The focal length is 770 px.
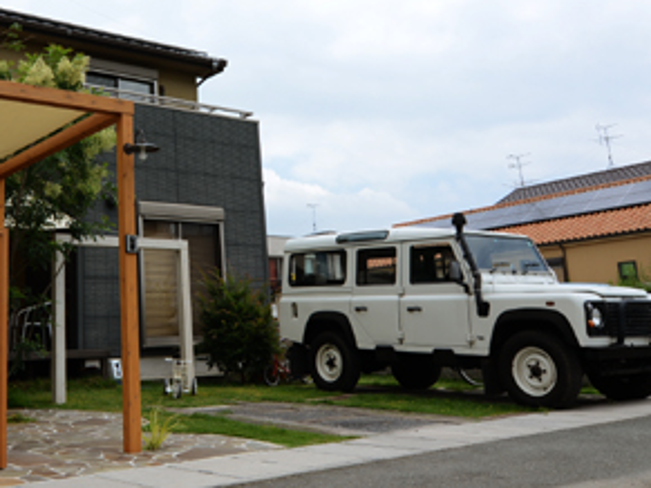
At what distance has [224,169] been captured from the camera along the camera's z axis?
14.4 meters

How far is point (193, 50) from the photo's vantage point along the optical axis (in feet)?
50.4

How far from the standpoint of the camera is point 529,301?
862 centimetres

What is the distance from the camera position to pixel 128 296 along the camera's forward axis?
5656 millimetres

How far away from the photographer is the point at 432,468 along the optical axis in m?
5.20

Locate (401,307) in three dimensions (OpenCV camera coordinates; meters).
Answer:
(0.87, 0.75, 9.60)

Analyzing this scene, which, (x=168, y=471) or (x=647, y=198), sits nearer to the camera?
(x=168, y=471)

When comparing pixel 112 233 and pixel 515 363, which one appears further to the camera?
pixel 112 233

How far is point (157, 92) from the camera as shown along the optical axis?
1512cm

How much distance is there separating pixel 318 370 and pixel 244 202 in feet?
16.5

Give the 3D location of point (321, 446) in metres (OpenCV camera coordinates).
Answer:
(-0.06, 1.55, 6.12)

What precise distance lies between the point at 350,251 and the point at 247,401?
2.32 meters

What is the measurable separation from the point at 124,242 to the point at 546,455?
3345mm

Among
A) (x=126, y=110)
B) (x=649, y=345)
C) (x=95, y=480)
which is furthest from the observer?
(x=649, y=345)

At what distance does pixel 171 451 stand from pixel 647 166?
30.1 m

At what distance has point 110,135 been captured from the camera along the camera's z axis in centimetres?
1079

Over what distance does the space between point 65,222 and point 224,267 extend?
15.2 ft

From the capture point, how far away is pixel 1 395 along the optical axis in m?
5.11

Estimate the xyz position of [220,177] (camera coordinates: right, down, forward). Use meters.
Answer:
(-1.99, -1.24, 14.29)

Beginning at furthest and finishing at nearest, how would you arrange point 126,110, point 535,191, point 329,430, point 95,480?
1. point 535,191
2. point 329,430
3. point 126,110
4. point 95,480

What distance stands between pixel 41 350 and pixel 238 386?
369cm

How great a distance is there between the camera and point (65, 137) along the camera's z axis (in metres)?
6.04
